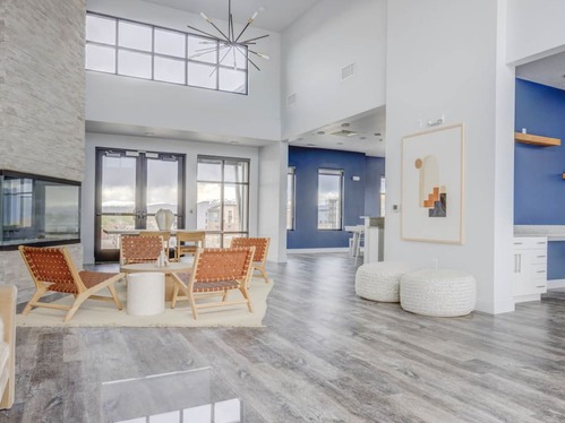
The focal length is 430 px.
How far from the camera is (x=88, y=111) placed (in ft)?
28.7

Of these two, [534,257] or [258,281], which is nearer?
[534,257]

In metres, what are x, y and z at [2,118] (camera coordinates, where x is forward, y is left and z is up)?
(5.55, 3.37, 1.13)

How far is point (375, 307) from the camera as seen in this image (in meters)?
5.17

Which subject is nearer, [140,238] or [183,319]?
[183,319]

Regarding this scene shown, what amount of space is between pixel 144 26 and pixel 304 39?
134 inches

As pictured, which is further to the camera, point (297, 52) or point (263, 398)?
point (297, 52)

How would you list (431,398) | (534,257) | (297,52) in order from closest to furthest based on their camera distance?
(431,398), (534,257), (297,52)

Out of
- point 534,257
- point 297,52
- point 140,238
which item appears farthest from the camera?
point 297,52

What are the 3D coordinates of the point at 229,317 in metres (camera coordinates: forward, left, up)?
(4.57, 0.55, -1.11)

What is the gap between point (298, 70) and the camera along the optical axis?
9.85 meters

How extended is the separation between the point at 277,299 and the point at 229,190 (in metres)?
5.97

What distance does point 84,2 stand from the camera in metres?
7.28

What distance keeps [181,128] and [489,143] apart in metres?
6.58

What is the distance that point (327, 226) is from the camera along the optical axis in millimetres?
13309

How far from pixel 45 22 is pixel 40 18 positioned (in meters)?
0.13

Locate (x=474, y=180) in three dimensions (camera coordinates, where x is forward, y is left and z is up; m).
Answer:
(5.05, -2.31, 0.37)

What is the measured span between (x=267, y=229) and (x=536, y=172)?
6.40 m

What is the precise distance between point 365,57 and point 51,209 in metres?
5.60

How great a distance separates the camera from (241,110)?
33.2 ft

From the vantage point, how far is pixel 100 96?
885 centimetres

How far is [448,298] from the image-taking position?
4.59m

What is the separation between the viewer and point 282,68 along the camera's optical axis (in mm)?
10576
